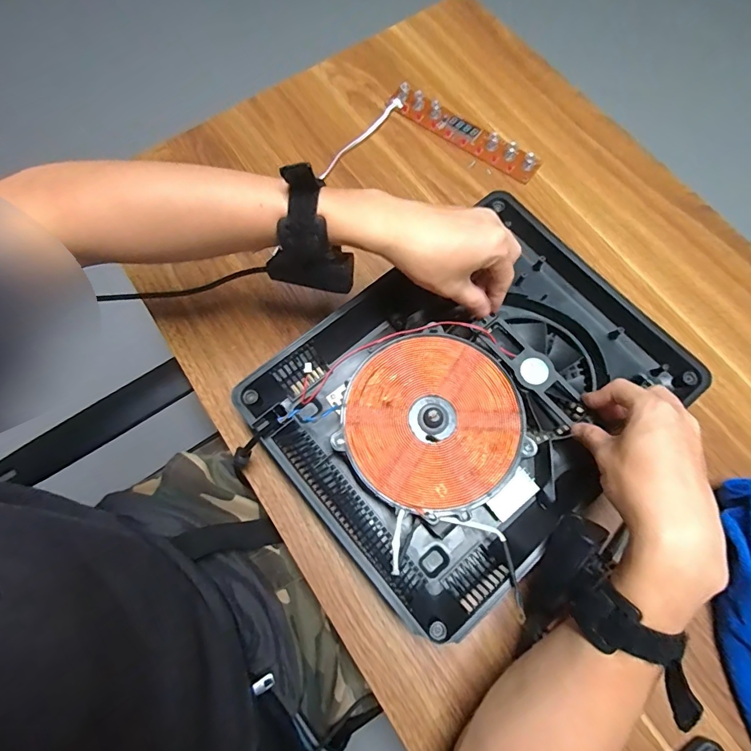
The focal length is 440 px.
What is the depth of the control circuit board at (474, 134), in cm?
54.5
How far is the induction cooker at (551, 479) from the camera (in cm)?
41.7
